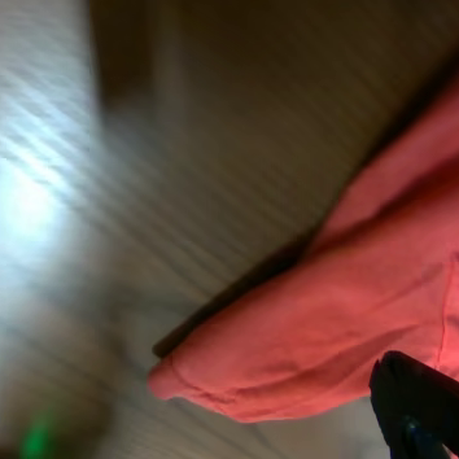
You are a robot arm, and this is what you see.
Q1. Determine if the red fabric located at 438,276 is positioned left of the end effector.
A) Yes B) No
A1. B

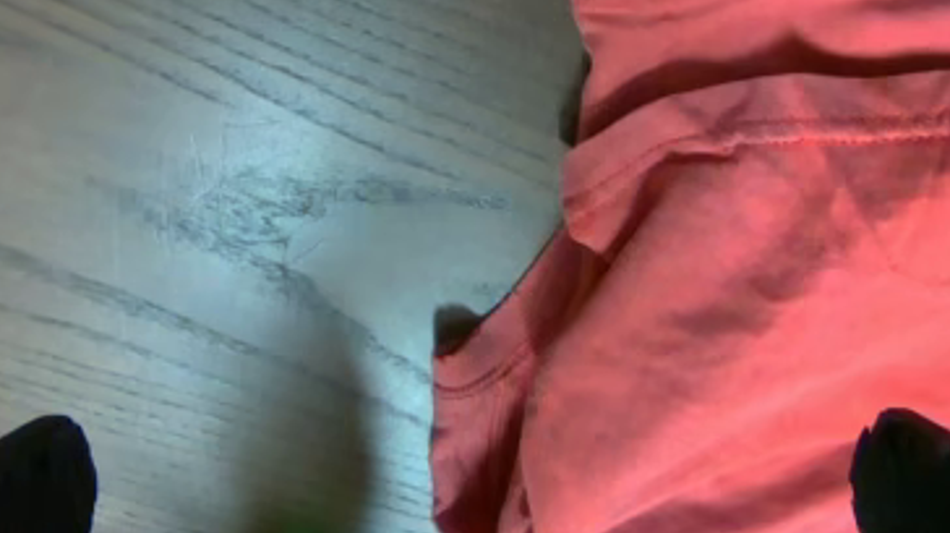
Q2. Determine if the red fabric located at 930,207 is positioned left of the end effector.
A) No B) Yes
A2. A

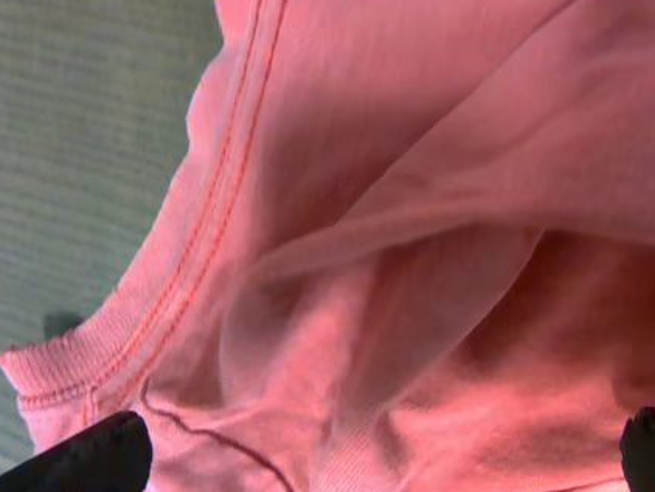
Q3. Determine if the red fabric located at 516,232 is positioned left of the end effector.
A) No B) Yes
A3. A

